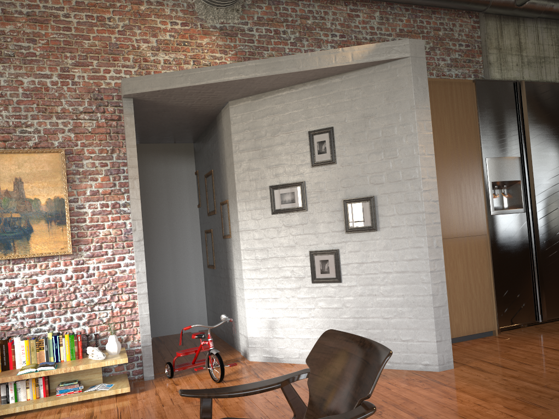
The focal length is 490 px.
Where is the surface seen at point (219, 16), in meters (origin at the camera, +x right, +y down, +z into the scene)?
(-0.69, -2.22, 5.64)

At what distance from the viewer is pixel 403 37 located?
6.59 m

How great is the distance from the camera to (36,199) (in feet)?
15.9

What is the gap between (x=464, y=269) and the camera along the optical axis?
5525 mm

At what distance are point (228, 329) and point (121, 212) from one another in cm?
219

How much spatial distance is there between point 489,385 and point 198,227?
4917 mm

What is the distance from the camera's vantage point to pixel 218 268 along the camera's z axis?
263 inches

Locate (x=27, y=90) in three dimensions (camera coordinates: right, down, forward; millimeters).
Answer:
(-2539, -1196, 4924)

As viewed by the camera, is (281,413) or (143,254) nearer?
(281,413)

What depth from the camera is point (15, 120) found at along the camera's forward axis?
487 cm

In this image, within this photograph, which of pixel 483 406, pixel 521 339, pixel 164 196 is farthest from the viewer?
pixel 164 196

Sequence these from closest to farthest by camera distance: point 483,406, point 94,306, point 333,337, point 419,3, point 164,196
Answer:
1. point 333,337
2. point 483,406
3. point 94,306
4. point 419,3
5. point 164,196

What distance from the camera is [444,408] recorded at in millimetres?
3550

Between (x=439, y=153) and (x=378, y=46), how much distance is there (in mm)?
1544

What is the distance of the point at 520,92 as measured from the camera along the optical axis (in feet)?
19.7

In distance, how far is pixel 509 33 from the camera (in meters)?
7.12

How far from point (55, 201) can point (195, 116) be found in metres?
2.04

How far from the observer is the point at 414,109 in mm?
4582

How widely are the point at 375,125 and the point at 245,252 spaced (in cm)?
197

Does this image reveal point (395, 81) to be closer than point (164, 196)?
Yes

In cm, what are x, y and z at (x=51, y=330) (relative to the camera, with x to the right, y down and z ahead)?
(-228, 121, 481)

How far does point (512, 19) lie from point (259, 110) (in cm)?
437
